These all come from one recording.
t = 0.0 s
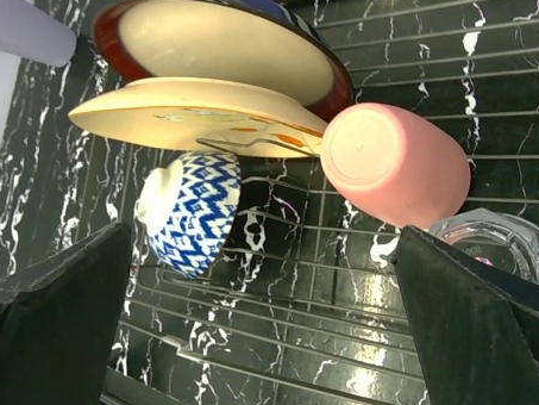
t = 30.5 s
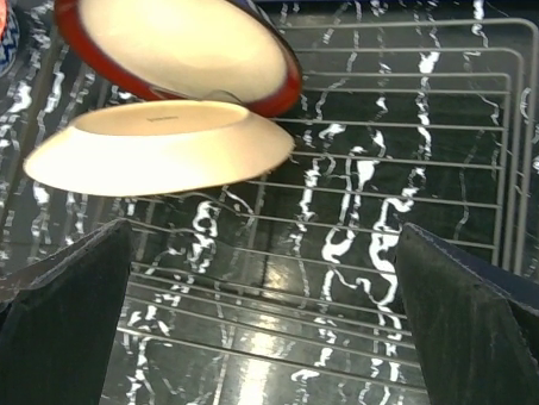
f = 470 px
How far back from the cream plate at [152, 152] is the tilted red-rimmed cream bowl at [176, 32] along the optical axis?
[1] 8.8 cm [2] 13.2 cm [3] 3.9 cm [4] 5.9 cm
[4]
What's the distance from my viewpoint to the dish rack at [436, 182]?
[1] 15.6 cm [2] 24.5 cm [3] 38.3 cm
[3]
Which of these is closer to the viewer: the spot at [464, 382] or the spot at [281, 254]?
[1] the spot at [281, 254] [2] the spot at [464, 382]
[2]
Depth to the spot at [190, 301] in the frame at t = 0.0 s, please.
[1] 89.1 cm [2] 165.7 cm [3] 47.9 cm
[3]
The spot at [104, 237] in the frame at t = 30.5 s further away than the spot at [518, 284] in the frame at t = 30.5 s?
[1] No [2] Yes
[2]
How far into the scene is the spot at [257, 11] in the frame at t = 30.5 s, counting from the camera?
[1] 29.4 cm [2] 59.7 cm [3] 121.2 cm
[1]
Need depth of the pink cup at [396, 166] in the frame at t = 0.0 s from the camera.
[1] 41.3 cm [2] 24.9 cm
[2]
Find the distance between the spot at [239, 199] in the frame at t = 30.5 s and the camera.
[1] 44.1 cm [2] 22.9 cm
[1]
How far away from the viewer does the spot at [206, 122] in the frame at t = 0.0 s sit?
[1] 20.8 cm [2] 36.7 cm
[2]
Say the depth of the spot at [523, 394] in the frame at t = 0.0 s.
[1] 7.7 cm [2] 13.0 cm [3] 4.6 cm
[1]
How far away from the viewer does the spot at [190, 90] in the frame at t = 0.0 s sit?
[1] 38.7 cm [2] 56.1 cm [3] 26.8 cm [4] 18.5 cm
[3]
